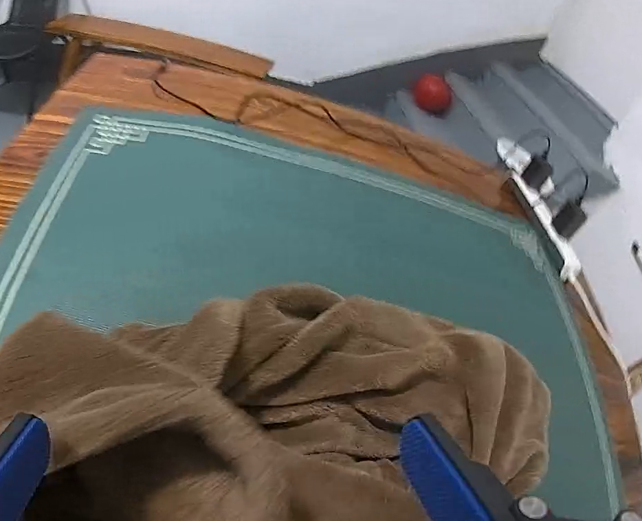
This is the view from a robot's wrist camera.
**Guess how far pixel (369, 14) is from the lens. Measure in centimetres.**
Approximately 170.8 cm.

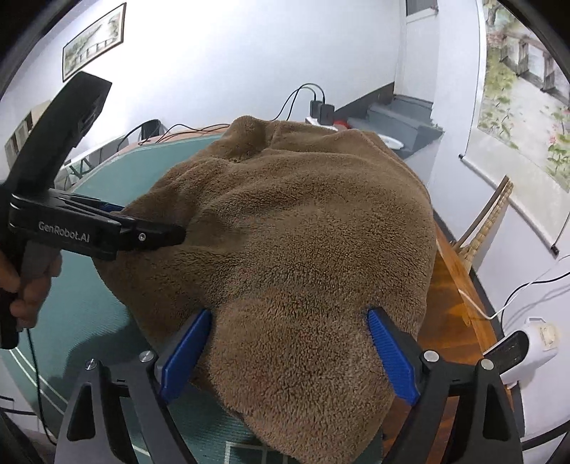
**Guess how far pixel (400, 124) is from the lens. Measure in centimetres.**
Approximately 121.0 cm.

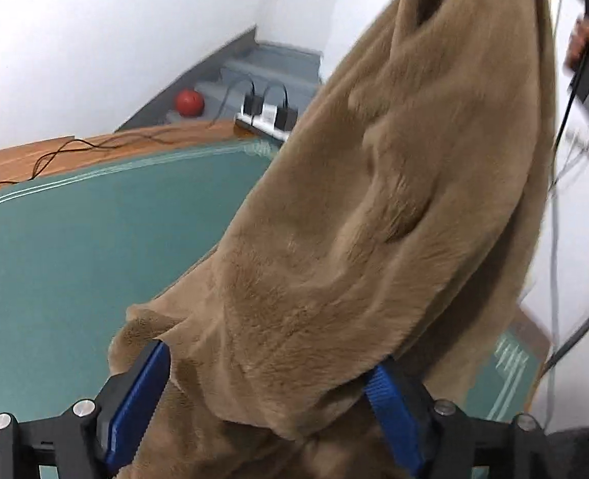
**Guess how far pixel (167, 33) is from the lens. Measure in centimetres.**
Approximately 155.0 cm.

